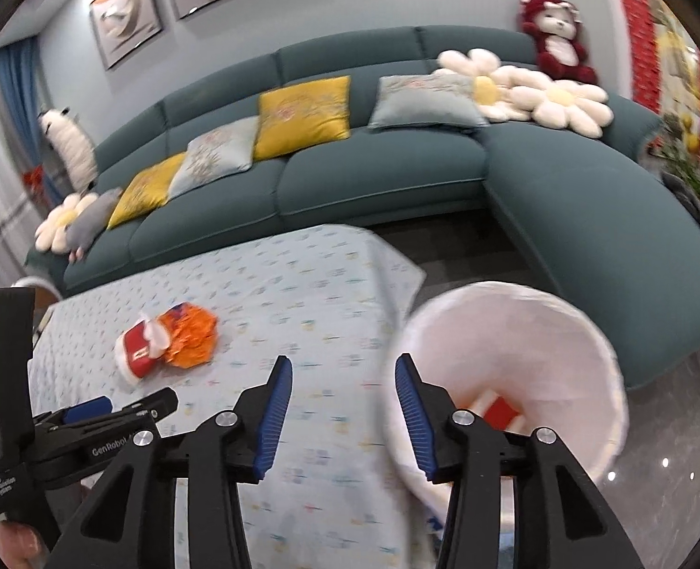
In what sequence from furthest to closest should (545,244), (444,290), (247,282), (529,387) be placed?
(444,290), (545,244), (247,282), (529,387)

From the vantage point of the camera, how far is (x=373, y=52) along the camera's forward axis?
1067 millimetres

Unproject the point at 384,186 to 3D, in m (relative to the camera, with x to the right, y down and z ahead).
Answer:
(0.106, -0.298, 0.846)

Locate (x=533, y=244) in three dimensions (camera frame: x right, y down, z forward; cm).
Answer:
(42.0, -9.3, 56.2)

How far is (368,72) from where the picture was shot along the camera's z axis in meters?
1.099

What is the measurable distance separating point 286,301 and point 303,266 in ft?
0.240

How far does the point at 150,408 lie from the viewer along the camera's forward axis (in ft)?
0.457

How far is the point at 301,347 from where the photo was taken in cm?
33.0

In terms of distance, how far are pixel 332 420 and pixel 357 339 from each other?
9.7cm

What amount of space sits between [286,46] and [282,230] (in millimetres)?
1022

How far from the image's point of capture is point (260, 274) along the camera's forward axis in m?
0.452

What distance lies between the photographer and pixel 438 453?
0.226 feet

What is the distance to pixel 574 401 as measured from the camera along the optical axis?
0.798 feet

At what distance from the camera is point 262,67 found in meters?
1.106

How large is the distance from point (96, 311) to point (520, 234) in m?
1.068

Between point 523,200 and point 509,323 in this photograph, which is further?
point 523,200

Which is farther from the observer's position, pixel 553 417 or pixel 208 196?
pixel 208 196

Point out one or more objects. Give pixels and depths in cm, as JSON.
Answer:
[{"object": "teal sofa", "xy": [388, 179], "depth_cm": 83.7}, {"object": "orange crumpled wrapper", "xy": [191, 336], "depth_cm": 33.4}, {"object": "white-lined bin", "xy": [519, 352], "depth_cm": 33.4}]
